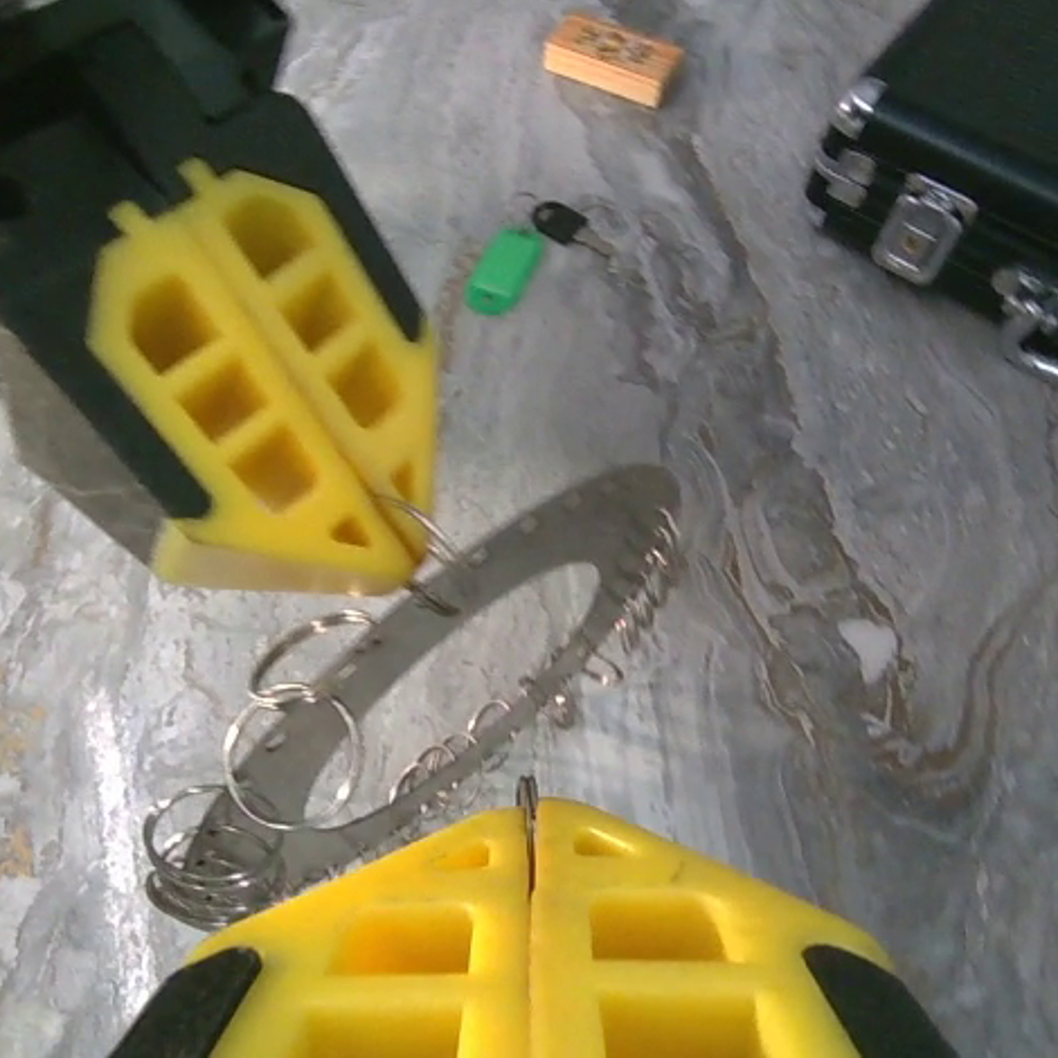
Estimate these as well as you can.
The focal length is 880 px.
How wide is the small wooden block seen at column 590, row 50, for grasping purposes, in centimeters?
About 3.3 cm, judging by the image.
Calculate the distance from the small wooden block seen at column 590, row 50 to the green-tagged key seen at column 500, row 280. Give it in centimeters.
Just about 13.9 cm.
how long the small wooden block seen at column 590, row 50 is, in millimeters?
62 mm or so.
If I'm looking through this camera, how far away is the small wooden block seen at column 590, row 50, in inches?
16.2 in from the camera.
